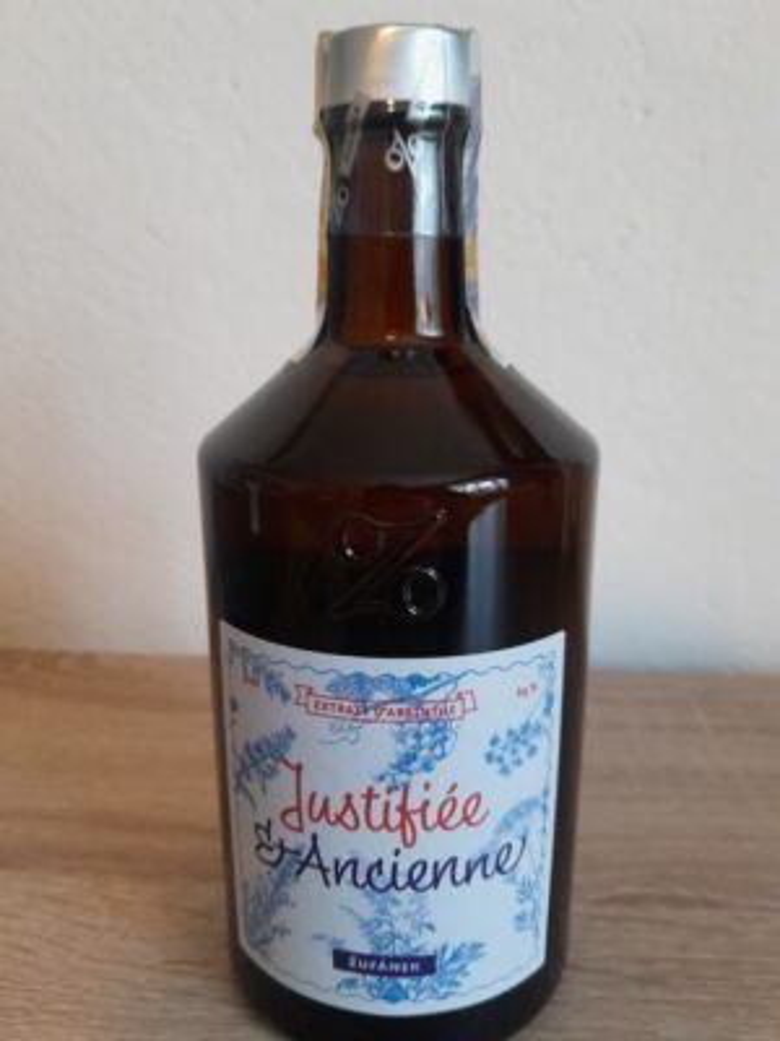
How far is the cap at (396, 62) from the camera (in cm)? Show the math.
Endpoints: (314, 69), (477, 63)
Actual size: about 3.2 cm
Size in pixels = sqrt((477 - 314)^2 + (69 - 63)^2) = 163 px
Focal length: about 780 px
Distance from the camera = focal length * actual size / size in pixels = 780 * 3.2 / 163 = 15.3 cm
